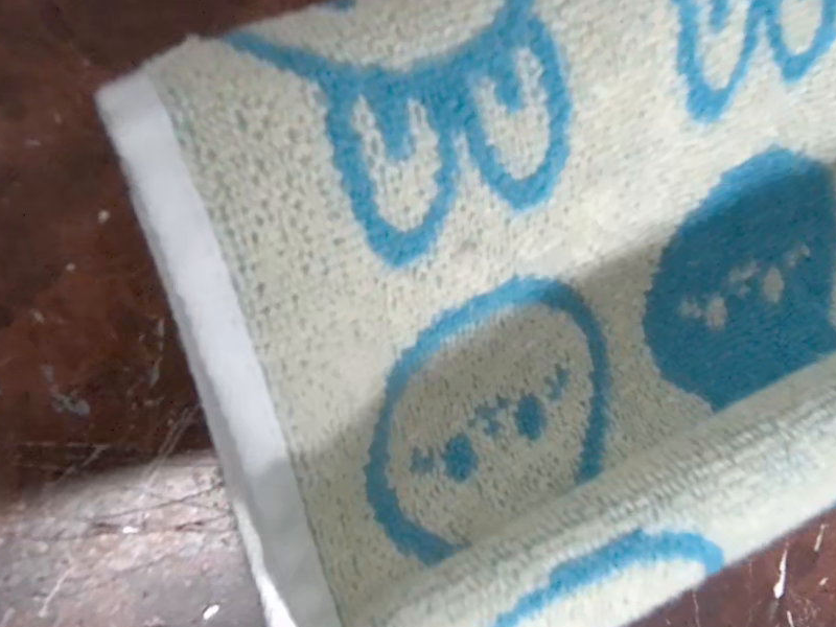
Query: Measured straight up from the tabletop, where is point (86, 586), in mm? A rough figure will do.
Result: Its height is 0 mm.
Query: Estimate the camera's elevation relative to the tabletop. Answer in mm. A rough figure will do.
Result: The camera is at 115 mm.
